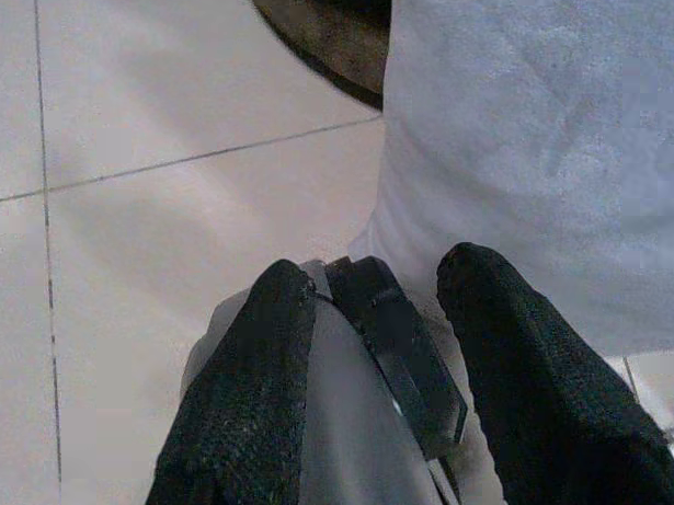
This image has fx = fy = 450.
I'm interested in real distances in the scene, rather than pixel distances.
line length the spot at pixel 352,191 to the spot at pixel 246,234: 133 millimeters
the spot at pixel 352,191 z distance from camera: 511 millimeters
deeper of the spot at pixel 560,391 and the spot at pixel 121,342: the spot at pixel 121,342
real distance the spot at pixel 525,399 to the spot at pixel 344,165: 467 millimeters
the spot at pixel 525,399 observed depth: 67 millimeters
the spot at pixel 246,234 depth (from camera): 519 millimeters
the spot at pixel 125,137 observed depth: 555 millimeters
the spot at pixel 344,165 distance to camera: 517 millimeters
